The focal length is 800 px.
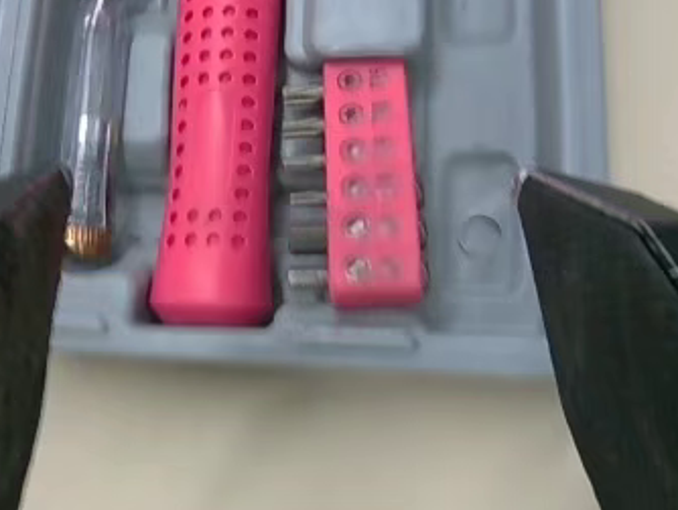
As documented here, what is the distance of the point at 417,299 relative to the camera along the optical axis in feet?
0.477

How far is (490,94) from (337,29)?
0.033 meters

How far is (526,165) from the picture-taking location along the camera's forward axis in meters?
0.159

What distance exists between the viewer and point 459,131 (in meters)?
0.161

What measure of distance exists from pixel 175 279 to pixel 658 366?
0.097m

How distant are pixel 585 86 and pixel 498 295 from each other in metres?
0.042

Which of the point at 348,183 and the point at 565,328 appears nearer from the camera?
the point at 565,328

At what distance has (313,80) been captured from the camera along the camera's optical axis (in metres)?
0.159

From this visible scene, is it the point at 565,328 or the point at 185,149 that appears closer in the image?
the point at 565,328

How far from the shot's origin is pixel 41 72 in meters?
0.160

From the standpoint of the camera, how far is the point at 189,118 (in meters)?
0.156

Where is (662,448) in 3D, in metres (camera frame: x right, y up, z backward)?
(0.028, -0.016, -0.073)

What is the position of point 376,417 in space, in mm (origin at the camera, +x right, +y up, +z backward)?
(7, -31, -162)

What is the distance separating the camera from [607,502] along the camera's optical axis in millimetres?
84

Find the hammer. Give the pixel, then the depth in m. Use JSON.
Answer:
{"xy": [222, 70], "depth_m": 0.155}

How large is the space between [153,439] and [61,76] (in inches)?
3.15

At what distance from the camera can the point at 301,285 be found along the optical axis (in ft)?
0.507
